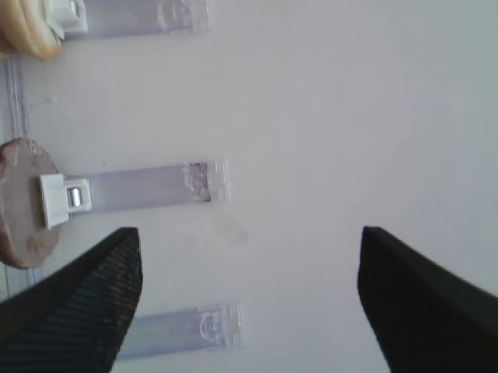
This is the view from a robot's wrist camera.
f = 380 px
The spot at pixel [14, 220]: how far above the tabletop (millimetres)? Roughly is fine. Approx. 81 millimetres
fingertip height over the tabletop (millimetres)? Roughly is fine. Approx. 213 millimetres
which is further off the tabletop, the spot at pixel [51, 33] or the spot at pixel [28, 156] The spot at pixel [28, 156]
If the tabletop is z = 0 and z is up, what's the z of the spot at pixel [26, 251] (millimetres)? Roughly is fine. Approx. 72 millimetres
